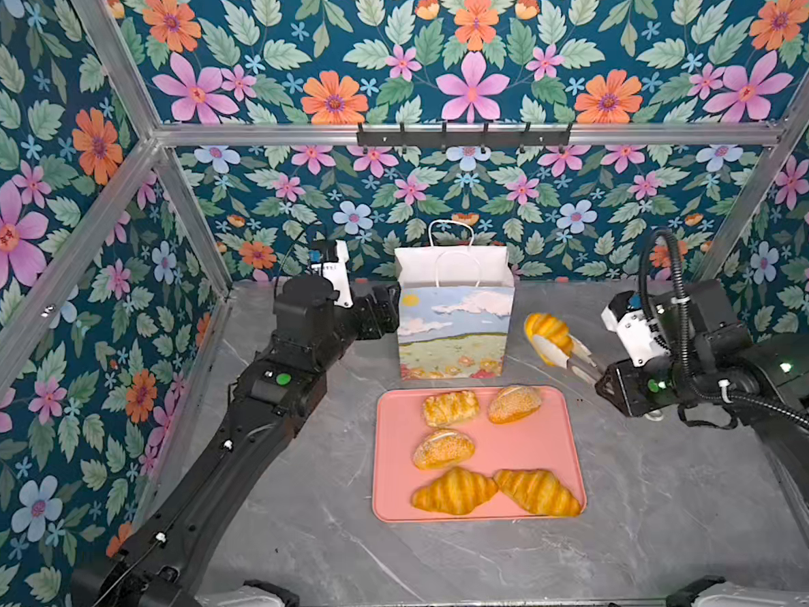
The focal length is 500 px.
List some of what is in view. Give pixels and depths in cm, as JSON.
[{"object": "braided bread loaf", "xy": [441, 410], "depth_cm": 96.3}, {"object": "black hook rail", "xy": [444, 136], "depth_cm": 92.2}]
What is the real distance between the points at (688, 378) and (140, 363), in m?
0.940
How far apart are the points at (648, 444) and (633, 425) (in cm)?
4.9
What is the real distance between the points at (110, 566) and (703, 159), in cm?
113.5
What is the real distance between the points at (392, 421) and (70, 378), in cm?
54.4
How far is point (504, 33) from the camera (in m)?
0.822
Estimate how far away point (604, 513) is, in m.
0.884
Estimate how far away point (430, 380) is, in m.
1.056
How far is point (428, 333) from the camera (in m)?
0.944
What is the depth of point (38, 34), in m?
0.707
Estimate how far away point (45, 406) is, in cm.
73.2
